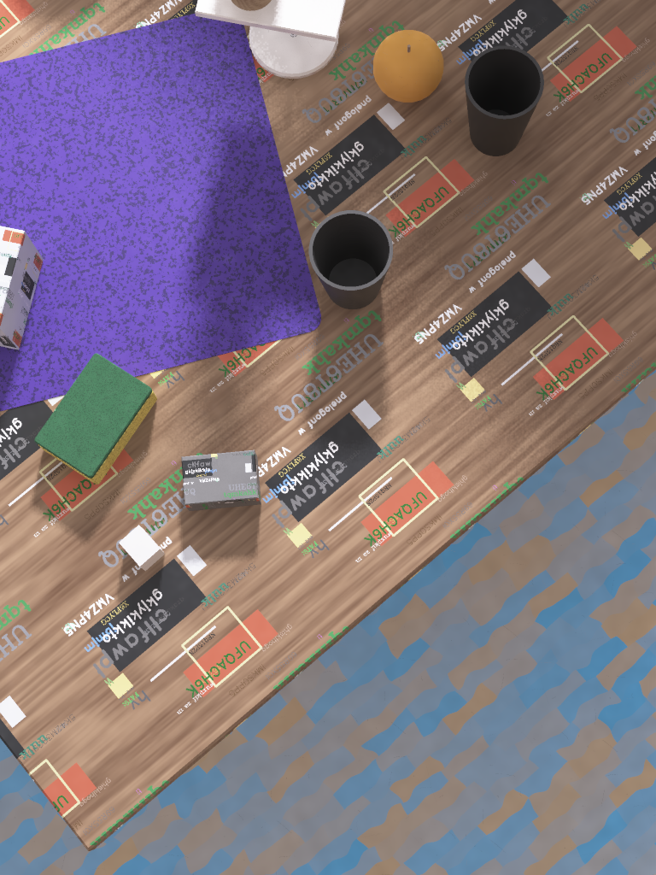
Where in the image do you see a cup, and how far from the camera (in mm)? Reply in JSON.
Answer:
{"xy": [351, 257], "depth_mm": 1333}

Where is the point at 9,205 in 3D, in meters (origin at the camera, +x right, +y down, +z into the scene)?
(-0.285, -0.207, 1.359)

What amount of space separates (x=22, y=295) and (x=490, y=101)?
1.457ft

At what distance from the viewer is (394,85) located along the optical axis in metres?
1.325

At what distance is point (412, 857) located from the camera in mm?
1840

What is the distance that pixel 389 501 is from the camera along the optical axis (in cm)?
129.2

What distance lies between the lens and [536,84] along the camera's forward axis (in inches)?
50.05

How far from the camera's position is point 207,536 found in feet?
4.236

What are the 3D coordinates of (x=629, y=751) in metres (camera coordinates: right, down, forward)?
(0.368, 0.384, 1.857)

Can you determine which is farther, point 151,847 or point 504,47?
point 151,847

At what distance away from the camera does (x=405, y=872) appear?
1837 millimetres

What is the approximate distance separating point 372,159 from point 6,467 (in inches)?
16.62

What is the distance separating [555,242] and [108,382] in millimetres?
408

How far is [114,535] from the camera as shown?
1.294m

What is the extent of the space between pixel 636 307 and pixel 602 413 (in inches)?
3.84

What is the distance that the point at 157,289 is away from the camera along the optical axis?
4.390ft

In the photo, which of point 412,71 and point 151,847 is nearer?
point 412,71

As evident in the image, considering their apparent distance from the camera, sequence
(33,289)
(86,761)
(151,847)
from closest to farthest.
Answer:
(86,761), (33,289), (151,847)
